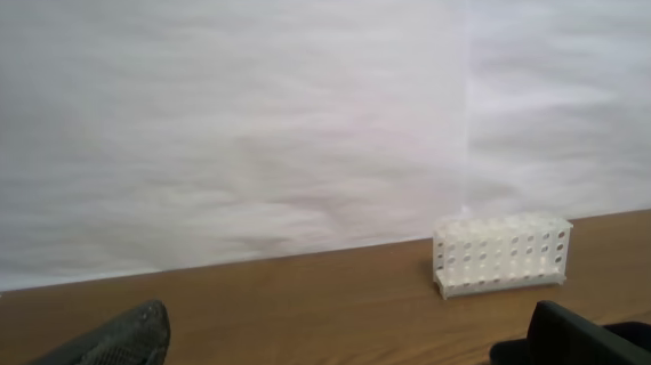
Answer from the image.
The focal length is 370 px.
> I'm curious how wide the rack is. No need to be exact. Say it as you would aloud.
one hundred millimetres
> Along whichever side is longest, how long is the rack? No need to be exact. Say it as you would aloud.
one hundred ninety-one millimetres
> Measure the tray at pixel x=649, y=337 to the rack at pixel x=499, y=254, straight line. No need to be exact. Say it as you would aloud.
one hundred seventy-seven millimetres
